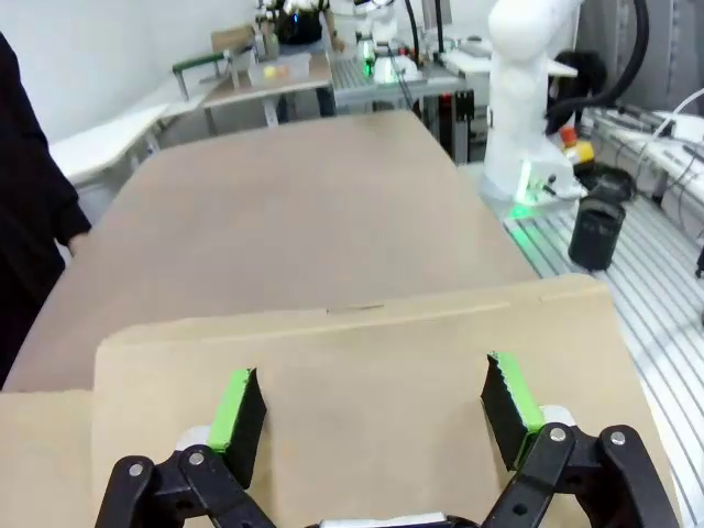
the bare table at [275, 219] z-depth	20 inches
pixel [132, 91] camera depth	89 inches
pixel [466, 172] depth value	33 inches
